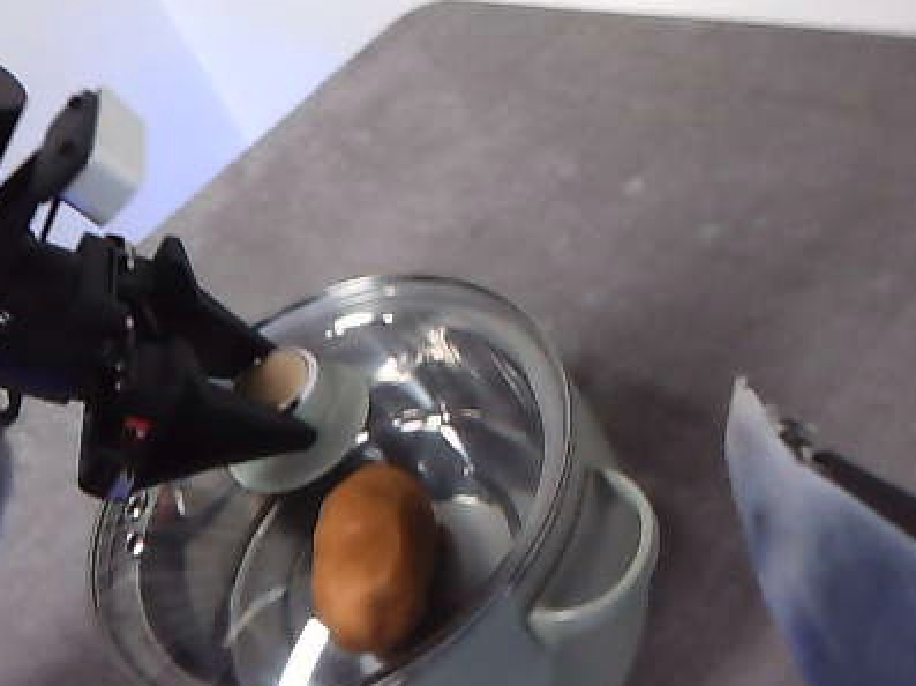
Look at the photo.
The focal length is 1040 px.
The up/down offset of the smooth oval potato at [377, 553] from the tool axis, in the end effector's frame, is 8.3 in down.
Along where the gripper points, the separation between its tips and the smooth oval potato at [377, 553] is 9.6 in.
